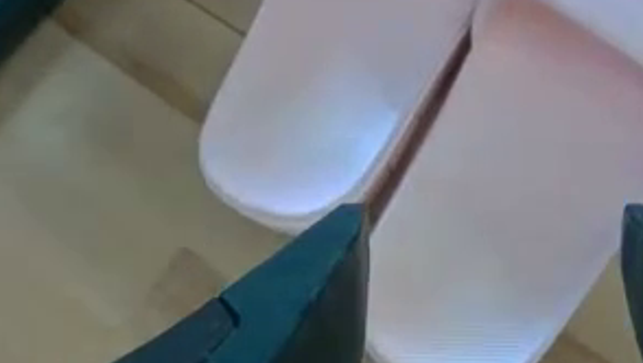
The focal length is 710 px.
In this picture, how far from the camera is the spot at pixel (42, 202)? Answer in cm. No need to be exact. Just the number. 34
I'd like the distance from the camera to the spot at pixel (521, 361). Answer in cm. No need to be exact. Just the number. 25
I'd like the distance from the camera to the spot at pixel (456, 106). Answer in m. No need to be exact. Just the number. 0.27
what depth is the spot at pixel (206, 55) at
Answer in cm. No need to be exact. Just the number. 34
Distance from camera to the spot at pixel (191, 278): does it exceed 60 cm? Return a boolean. False
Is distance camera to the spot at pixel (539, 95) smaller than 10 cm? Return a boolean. False
